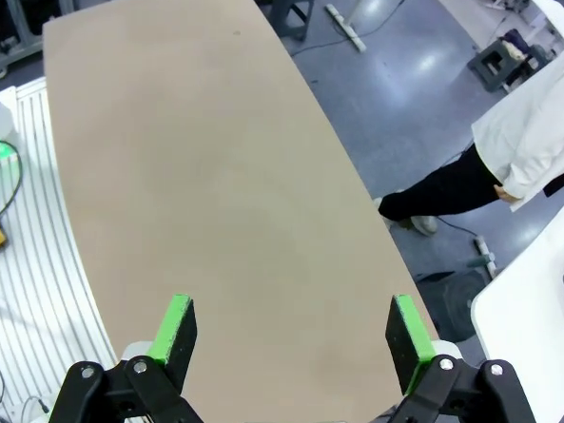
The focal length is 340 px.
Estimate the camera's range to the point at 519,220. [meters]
The depth is 2.121 m.
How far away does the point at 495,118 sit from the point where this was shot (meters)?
I'd say 0.967 m.
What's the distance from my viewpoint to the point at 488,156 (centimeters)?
It's about 100.1 cm away.
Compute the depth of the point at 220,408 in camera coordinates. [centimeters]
52.7 cm or so.
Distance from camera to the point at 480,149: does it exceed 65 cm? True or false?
true
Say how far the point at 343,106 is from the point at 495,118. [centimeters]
They're about 112.7 cm apart.
